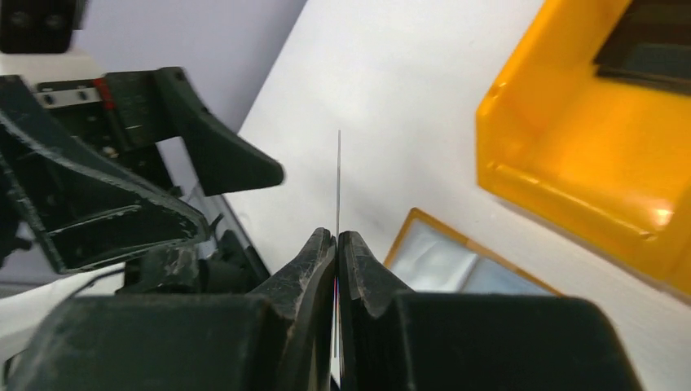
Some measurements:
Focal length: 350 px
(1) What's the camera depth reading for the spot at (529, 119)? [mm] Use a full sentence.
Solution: Looking through the camera, the spot at (529, 119) is about 241 millimetres away.
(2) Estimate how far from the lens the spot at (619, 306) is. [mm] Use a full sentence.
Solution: The z-distance from the camera to the spot at (619, 306) is 210 millimetres.
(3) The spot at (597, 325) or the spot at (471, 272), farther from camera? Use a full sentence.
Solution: Of the spot at (597, 325) and the spot at (471, 272), the one with the larger depth is the spot at (471, 272).
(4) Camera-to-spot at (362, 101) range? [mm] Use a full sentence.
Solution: The camera sees the spot at (362, 101) at a depth of 421 millimetres.
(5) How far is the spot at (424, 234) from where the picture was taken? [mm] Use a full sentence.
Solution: From the viewpoint of this photo, the spot at (424, 234) is 317 millimetres away.
